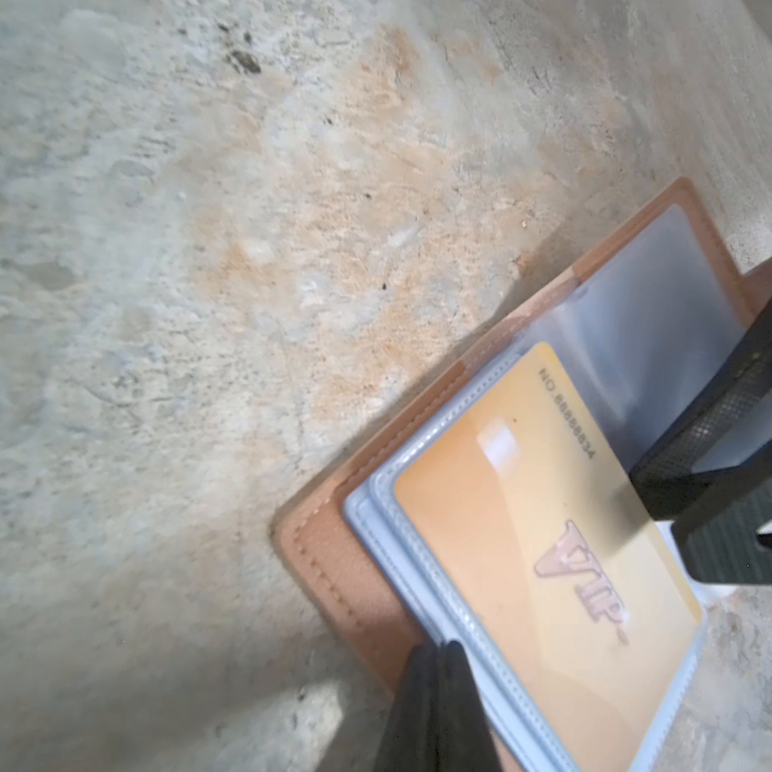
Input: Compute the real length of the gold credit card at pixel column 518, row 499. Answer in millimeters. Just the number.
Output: 87
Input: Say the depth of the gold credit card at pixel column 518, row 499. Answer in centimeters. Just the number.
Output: 10.7
